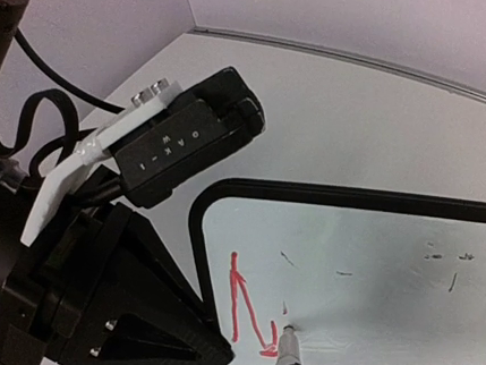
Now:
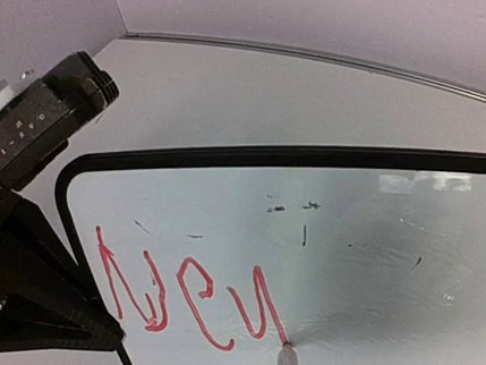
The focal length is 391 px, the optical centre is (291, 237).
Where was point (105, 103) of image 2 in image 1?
[263, 126]
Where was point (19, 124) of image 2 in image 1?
[167, 139]
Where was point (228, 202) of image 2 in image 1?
[389, 245]
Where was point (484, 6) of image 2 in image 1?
out of view
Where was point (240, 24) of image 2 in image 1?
[317, 29]
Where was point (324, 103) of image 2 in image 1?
[404, 120]
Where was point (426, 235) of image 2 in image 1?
out of view
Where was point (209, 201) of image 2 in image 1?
[369, 242]
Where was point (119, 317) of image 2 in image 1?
[232, 340]
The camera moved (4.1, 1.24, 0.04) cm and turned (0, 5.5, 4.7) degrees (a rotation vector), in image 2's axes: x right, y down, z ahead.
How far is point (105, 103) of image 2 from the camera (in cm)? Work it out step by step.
Same point in image 1: (263, 126)
Lens distortion: too large to triangulate
Depth by eye ≈ 11.6 cm
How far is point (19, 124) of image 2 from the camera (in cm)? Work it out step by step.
Same point in image 1: (167, 139)
Lens distortion: too large to triangulate
Depth by eye ≈ 10.6 cm
